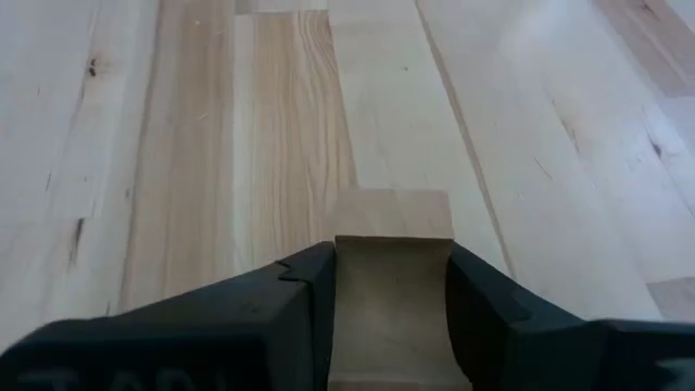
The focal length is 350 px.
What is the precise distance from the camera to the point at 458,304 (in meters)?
0.083

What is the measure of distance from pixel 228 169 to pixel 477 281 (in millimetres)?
92

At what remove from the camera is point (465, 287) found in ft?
0.259

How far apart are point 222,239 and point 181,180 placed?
2.8 cm

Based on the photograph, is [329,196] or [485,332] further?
[329,196]

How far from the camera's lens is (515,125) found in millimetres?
141

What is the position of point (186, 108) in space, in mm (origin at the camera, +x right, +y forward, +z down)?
(-65, 138, -36)

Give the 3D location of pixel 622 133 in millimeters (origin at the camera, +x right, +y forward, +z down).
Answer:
(111, 142, -27)

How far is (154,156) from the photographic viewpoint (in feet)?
0.418

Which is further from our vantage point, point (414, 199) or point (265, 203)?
point (265, 203)

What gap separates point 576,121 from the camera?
5.67 inches

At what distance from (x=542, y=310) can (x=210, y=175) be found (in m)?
0.109

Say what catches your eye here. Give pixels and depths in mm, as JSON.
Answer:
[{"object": "plain wood block", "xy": [392, 288], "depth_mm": 93}]

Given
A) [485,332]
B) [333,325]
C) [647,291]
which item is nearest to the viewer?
[485,332]

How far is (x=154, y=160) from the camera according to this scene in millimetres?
127

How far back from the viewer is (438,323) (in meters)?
0.092

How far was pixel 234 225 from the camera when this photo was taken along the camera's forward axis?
0.384 ft

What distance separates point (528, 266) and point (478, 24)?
0.118m
